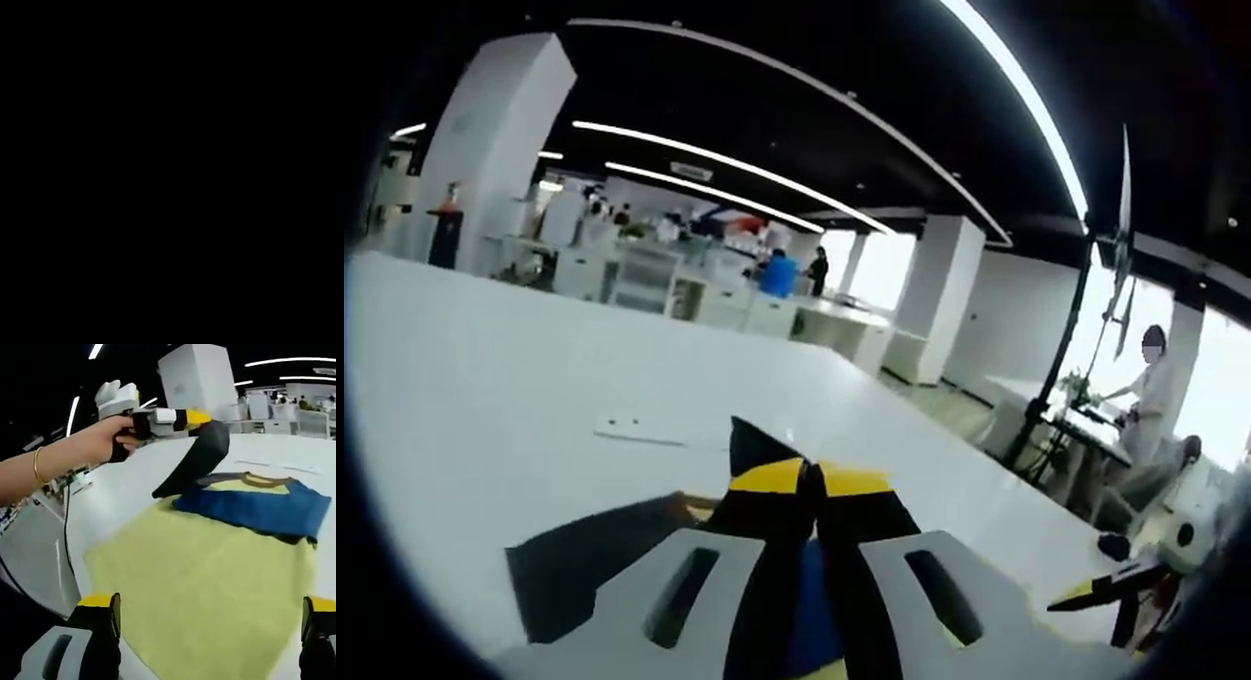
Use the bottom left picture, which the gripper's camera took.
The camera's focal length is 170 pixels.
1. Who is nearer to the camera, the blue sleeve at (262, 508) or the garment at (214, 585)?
garment
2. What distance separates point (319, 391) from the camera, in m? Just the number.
3.154
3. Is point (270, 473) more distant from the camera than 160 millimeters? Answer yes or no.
yes
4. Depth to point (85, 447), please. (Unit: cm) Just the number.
21.0
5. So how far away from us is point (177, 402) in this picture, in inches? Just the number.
111.6
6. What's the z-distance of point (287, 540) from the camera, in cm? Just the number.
19.3
